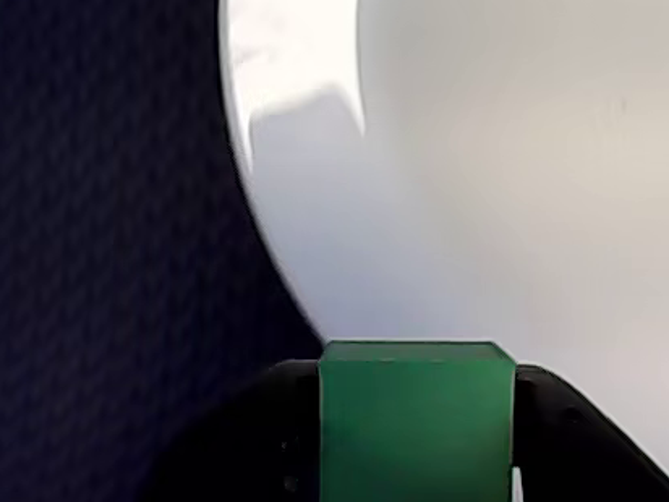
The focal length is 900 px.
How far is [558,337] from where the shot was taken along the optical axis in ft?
0.695

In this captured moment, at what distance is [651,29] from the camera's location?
19.5cm

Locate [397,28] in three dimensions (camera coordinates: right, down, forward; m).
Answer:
(0.015, -0.055, 0.214)

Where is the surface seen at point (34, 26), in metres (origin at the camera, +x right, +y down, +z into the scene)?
(-0.085, -0.062, 0.230)

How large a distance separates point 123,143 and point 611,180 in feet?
0.406

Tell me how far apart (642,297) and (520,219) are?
0.118ft

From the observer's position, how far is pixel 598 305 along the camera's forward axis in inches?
8.14

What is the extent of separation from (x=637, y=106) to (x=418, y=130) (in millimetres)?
55

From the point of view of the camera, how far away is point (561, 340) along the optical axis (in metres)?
0.211

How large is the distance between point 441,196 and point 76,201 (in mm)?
97

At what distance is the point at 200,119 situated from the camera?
0.223 metres

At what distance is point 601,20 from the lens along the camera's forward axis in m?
0.201

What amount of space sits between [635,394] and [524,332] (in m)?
0.032

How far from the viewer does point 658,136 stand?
0.197 meters

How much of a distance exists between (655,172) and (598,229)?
2.0 centimetres

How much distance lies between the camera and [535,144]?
211 mm

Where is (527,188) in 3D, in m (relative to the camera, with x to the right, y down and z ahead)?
(0.047, -0.015, 0.213)

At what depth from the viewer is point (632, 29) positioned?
19.7 centimetres
